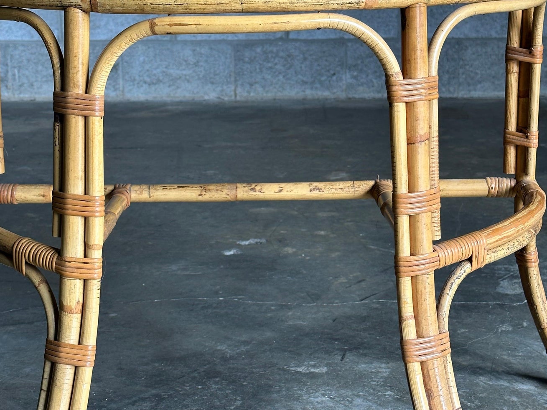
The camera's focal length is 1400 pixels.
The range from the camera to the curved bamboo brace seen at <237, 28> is 170 cm.
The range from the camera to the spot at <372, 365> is 228 cm.
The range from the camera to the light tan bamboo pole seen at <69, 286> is 178 cm.
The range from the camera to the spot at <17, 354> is 235 cm.
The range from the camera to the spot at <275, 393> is 218 cm.
